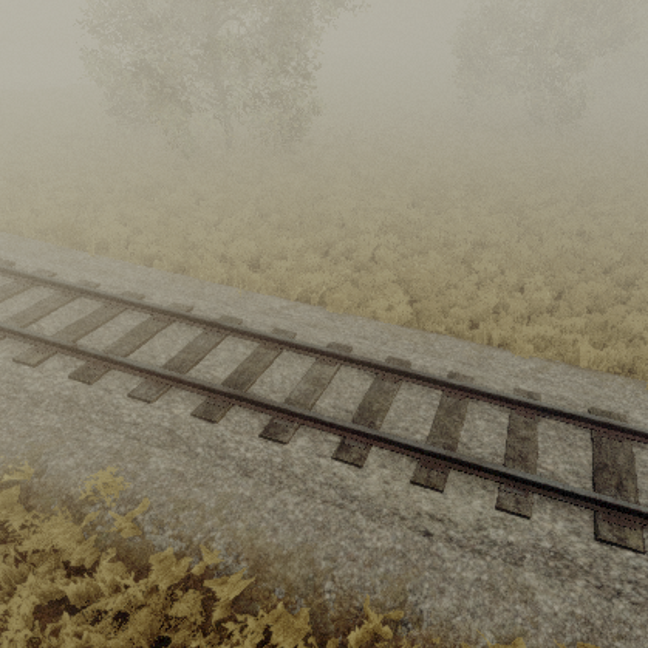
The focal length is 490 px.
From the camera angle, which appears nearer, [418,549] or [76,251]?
[418,549]

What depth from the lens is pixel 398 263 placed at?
12.5 metres

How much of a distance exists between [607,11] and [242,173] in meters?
21.3

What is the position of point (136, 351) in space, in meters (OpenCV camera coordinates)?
(-3.05, 0.48, 8.58)

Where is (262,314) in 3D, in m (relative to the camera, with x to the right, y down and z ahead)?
(-1.17, -0.17, 9.94)

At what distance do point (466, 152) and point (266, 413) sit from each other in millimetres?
18843

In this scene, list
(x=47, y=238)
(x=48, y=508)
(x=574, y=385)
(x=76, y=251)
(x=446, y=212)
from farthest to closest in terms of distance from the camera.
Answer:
(x=446, y=212)
(x=47, y=238)
(x=76, y=251)
(x=574, y=385)
(x=48, y=508)

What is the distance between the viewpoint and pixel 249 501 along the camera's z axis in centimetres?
615

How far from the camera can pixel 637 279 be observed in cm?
1248

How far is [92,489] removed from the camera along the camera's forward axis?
6029 millimetres

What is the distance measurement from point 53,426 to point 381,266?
26.1 ft

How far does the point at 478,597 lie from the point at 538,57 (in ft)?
94.3

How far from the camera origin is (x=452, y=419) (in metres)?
7.07

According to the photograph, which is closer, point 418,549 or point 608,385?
point 418,549

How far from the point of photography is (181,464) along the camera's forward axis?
21.9ft

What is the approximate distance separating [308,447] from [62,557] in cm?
300

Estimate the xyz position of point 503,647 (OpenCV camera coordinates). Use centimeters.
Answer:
(178, 320, 461)

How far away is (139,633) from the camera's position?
201 inches

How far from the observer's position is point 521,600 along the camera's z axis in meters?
4.99

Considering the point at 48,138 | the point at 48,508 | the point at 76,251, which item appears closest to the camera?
the point at 48,508

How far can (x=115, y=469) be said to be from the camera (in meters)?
6.05

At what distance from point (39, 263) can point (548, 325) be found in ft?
36.1

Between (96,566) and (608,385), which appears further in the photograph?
(608,385)
